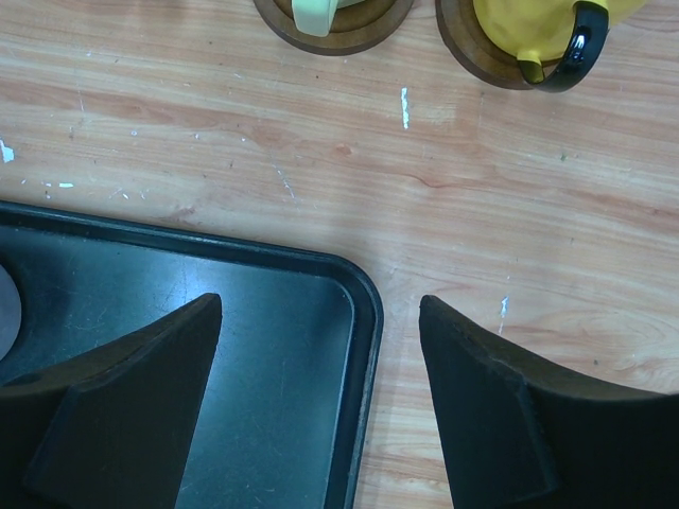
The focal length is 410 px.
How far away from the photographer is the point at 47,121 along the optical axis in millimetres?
257

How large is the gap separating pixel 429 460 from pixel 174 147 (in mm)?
258

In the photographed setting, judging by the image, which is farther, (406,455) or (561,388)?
(406,455)

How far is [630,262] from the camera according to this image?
266 millimetres

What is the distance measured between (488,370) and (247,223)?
202 millimetres

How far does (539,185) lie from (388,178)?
98 millimetres

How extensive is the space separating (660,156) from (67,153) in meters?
0.381

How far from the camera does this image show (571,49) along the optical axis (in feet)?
0.590

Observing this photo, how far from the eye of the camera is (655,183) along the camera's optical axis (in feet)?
0.873

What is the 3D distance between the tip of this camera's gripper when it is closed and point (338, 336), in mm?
118

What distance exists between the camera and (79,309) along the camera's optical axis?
25.7 centimetres

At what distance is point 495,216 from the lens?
26.4cm

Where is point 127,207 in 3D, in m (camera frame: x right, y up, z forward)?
(-0.132, 0.028, 0.259)

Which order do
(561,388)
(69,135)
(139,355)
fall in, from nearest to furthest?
1. (561,388)
2. (139,355)
3. (69,135)

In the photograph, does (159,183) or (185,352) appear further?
(159,183)

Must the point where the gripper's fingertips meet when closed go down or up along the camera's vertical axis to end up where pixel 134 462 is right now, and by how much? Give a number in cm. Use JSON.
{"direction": "down", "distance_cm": 2.5}

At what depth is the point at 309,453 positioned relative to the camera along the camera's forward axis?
0.859ft

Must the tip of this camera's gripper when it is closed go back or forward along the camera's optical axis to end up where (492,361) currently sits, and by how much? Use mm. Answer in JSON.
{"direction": "back", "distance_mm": 63}

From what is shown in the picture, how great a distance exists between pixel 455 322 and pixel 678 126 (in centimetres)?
26.4

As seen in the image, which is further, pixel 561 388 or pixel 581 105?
pixel 581 105

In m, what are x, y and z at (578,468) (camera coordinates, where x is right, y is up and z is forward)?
(0.034, -0.030, 0.057)

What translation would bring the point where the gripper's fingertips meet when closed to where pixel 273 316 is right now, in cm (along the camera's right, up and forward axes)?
(-3.3, -2.1, 11.1)

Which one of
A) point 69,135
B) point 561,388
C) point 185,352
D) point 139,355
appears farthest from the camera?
point 69,135

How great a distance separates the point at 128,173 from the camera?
258 mm

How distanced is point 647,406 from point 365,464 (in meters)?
0.253

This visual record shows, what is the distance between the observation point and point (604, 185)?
265mm

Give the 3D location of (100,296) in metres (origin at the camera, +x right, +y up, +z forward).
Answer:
(-0.149, -0.028, 0.258)
